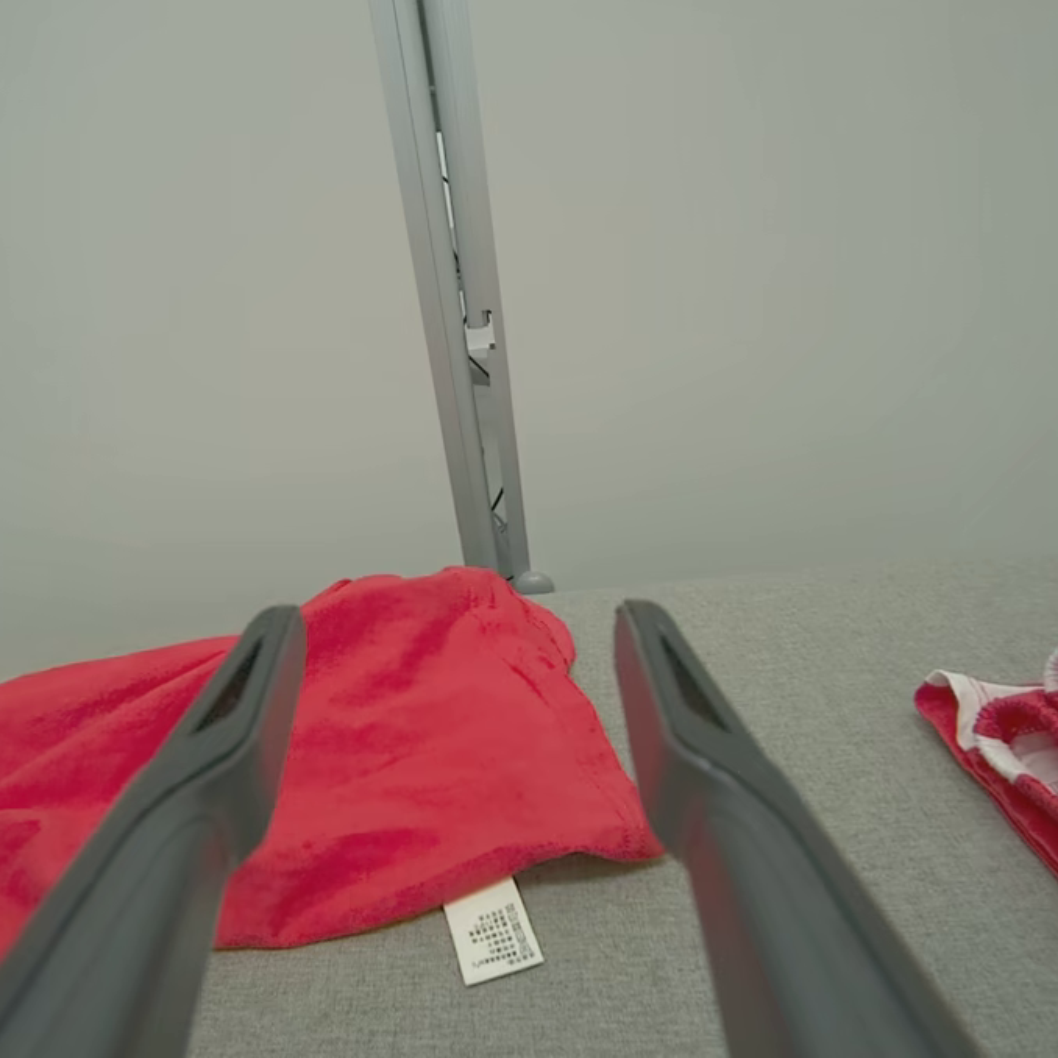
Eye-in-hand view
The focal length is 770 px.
Operator: Determine whether the label is wider than 0.035m. True or false?
Robot: False.
